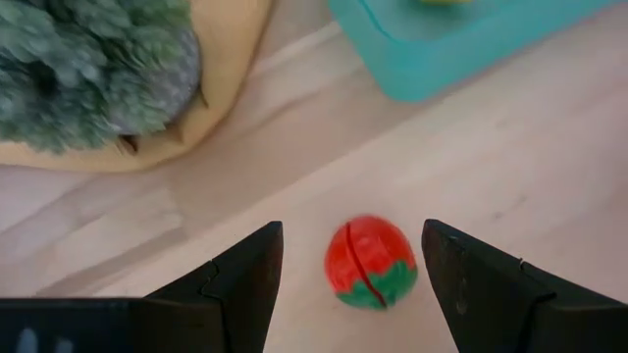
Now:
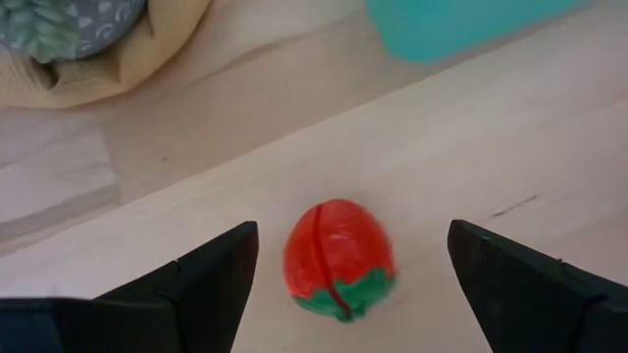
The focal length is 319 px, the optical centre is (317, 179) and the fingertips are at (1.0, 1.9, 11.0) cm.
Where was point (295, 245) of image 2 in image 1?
[334, 252]
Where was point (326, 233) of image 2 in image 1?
[357, 239]
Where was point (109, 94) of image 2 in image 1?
[176, 153]
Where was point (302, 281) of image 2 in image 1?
[343, 279]
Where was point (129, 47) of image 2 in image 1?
[190, 117]
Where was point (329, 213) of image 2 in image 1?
[357, 224]
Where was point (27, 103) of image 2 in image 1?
[115, 168]
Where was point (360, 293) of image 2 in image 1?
[389, 283]
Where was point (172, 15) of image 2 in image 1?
[219, 90]
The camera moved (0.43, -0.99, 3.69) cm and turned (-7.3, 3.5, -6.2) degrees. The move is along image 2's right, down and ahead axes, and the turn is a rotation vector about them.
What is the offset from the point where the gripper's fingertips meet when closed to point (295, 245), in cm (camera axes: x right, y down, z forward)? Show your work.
Match in image 1: (334, 252)
Lens distortion: small
With the camera's turn undone = (334, 252) rotated by (7.3, -3.5, 6.2) degrees = (309, 211)
Shift in y = 211 − 245 = -34 px
Pixels from centre = 211 − 179 = 32 px
Depth = (focal length × move down − pixels from centre × move ahead) ÷ shift = (319 × (-0.99) − 32 × 3.69) ÷ (-34) = (-315.81 − 118.08) ÷ (-34) = -433.89 ÷ (-34) = 12.8 cm
Right of the camera = (x − centre x) × depth ÷ focal length = (295 − 317) × 12.8 ÷ 319 = -0.9 cm
Down from the camera = (y − centre y) × depth ÷ focal length = (245 − 179) × 12.8 ÷ 319 = 2.6 cm
Offset = (right, down, depth) − fingertips = (-0.9, 2.6, 12.8) − (1.0, 1.9, 11.0) = (-1.9, 0.7, 1.8) cm
Between the fingers? maybe
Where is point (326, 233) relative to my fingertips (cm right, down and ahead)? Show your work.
Match in image 1: (357, 239)
Lens distortion: small
With the camera's turn undone = (357, 239) rotated by (7.3, -3.5, 6.2) degrees = (332, 200)
Shift in y = 200 − 233 = -33 px
Pixels from centre = 200 − 179 = 21 px
Depth = (focal length × move down − pixels from centre × move ahead) ÷ shift = (319 × (-0.99) − 21 × 3.69) ÷ (-33) = (-315.81 − 77.49) ÷ (-33) = -393.3 ÷ (-33) = 11.9 cm
Right of the camera = (x − centre x) × depth ÷ focal length = (326 − 317) × 11.9 ÷ 319 = 0.3 cm
Down from the camera = (y − centre y) × depth ÷ focal length = (233 − 179) × 11.9 ÷ 319 = 2.0 cm
Offset = (right, down, depth) − fingertips = (0.3, 2.0, 11.9) − (1.0, 1.9, 11.0) = (-0.7, 0.1, 0.9) cm
Between the fingers? maybe
